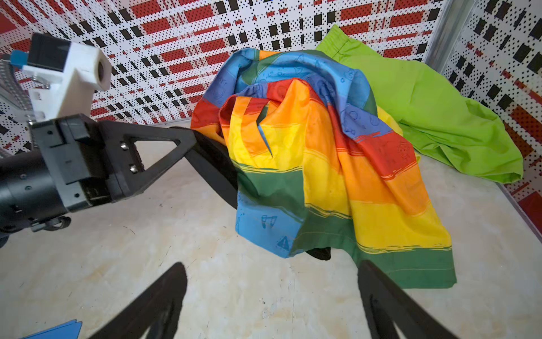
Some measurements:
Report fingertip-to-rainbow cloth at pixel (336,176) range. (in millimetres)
152

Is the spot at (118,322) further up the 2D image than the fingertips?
no

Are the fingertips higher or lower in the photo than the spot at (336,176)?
lower

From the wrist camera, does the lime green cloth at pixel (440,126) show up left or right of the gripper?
right

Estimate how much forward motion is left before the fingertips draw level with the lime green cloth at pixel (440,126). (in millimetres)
285

